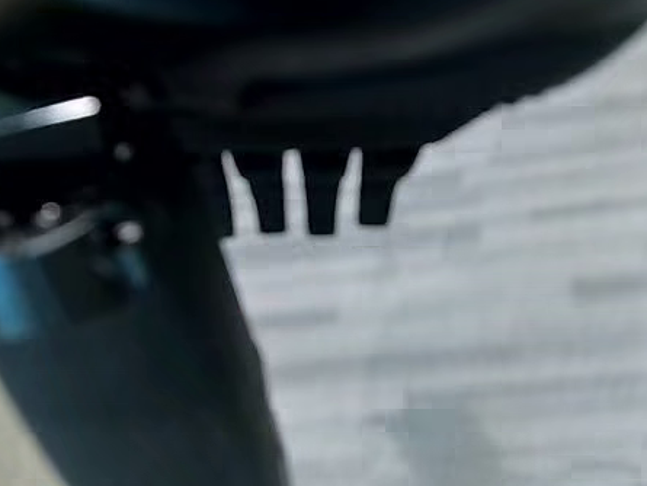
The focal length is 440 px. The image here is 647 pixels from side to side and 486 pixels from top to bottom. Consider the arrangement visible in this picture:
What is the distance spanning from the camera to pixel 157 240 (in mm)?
61

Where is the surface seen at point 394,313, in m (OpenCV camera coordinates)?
(0.105, 0.105, 0.653)

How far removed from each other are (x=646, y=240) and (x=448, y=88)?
780mm

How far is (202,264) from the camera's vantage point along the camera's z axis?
0.069m

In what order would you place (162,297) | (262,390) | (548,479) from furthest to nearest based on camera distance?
(548,479) → (262,390) → (162,297)

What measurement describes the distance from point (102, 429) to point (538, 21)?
84 mm

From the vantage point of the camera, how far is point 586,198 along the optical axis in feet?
2.325

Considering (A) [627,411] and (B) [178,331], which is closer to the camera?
(B) [178,331]

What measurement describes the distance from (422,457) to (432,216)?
0.353 m

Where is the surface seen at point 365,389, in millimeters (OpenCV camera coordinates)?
(58, 204, 615)

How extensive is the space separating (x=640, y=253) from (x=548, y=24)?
768 mm

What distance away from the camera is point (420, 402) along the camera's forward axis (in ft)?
1.976

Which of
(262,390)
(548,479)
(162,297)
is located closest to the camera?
(162,297)

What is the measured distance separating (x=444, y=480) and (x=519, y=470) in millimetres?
96

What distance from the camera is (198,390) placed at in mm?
71

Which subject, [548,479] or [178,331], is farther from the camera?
[548,479]

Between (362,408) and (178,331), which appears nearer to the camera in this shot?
(178,331)

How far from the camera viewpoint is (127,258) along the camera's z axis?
5.8cm

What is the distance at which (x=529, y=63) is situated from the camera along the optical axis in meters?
0.060

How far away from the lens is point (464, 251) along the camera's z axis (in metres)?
0.684

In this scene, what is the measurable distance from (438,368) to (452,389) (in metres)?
0.032

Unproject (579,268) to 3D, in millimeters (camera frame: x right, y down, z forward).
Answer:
(385, 38, 671)

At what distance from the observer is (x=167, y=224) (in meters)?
0.063
